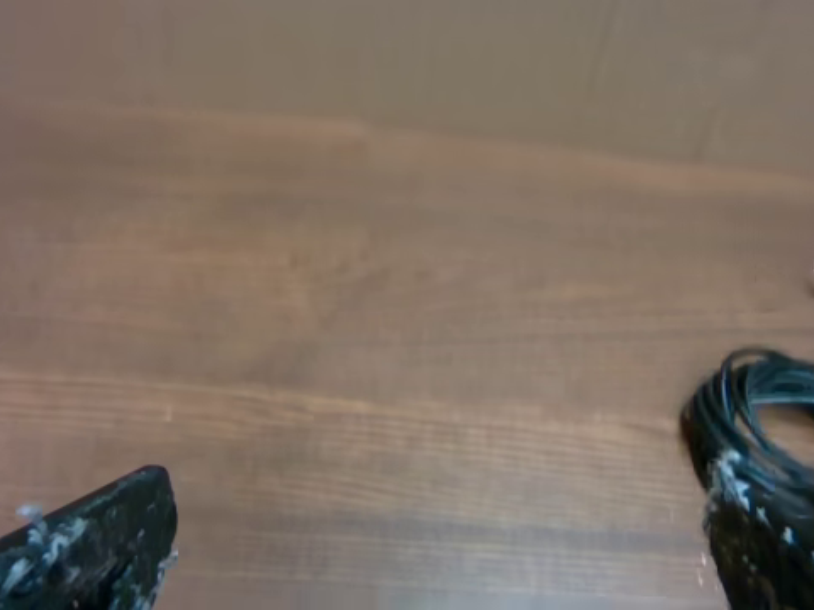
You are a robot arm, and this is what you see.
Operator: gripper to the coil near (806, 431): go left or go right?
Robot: right
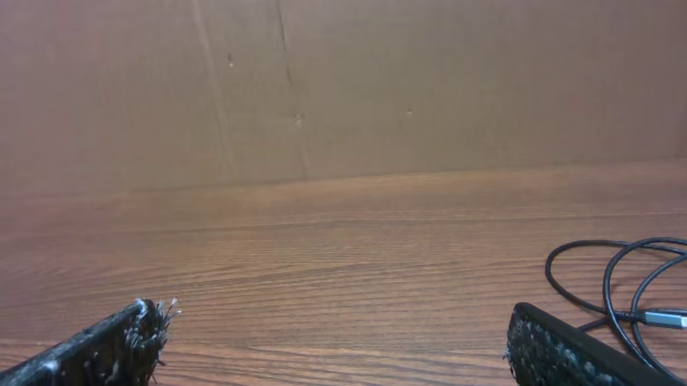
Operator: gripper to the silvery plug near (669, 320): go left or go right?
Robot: right
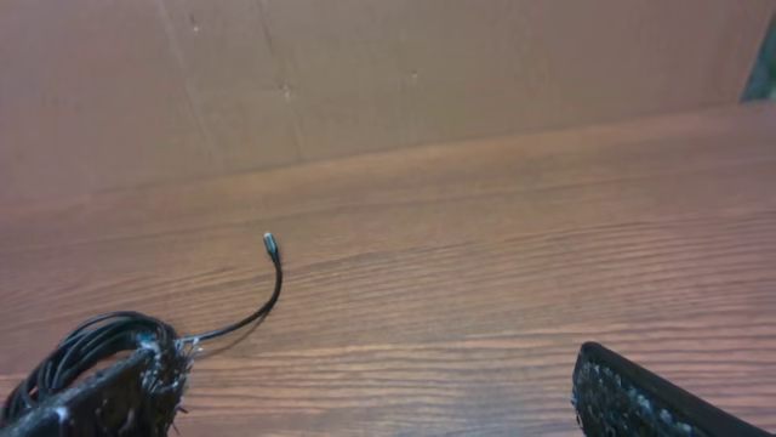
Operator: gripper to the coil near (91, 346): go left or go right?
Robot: left
